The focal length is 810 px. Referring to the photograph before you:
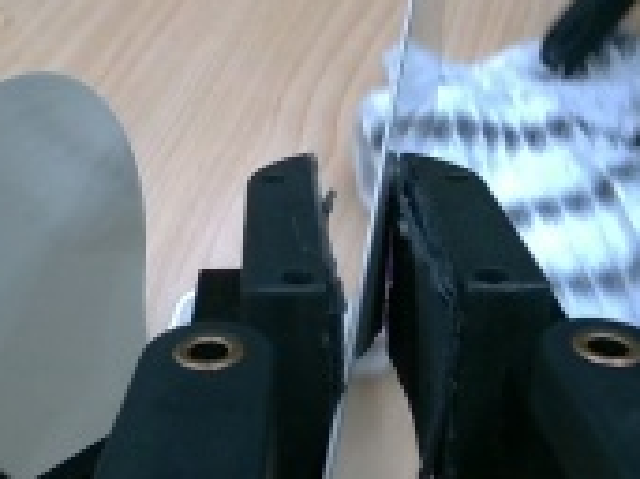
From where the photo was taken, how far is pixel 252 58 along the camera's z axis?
36.5cm

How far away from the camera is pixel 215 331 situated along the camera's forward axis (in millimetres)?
79

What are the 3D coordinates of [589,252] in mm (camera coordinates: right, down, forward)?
(88, 4, 269)

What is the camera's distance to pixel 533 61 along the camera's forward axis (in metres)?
0.333

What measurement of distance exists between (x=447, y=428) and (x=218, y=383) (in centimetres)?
2.9

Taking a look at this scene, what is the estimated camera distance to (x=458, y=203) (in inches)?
3.95

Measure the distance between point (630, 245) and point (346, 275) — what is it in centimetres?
9.5

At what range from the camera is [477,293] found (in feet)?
0.268

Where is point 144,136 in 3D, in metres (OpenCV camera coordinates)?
(-0.075, -0.043, 0.341)

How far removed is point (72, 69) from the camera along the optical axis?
0.372 meters

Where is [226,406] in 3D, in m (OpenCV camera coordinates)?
(-0.008, 0.014, 0.068)

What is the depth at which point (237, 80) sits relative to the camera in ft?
1.169

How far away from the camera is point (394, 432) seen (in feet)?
0.817

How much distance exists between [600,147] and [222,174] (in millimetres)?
143

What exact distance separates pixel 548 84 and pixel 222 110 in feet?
0.439

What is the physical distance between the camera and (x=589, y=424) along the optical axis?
6.7cm
